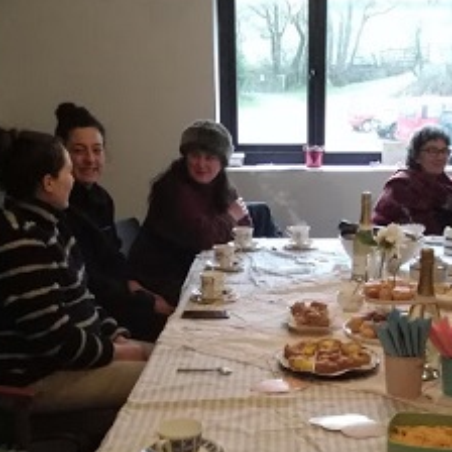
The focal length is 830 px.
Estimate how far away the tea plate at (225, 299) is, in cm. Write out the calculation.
Edge pixels: (189, 296), (237, 296)
Real size ≈ 14.1 cm
Size in the image = 237 - 189 = 48 px
Distance = focal length · real size / size in the image = 830 · 14.1 / 48 = 243.8 cm
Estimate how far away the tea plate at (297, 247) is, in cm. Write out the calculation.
Edge pixels: (283, 248), (316, 247)
Real size ≈ 12.7 cm
Size in the image = √((316 - 283)² + (248 - 247)²) = 33 px
Distance = focal length · real size / size in the image = 830 · 12.7 / 33 = 319.4 cm
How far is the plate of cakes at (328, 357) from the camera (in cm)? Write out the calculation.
Edge pixels: (278, 360), (377, 360)
Real size ≈ 21.4 cm
Size in the image = 377 - 278 = 99 px
Distance = focal length · real size / size in the image = 830 · 21.4 / 99 = 179.4 cm
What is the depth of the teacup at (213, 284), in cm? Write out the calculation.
Edge pixels: (212, 269), (212, 303)
Real size ≈ 9.9 cm
Size in the image = 303 - 269 = 34 px
Distance = focal length · real size / size in the image = 830 · 9.9 / 34 = 241.7 cm
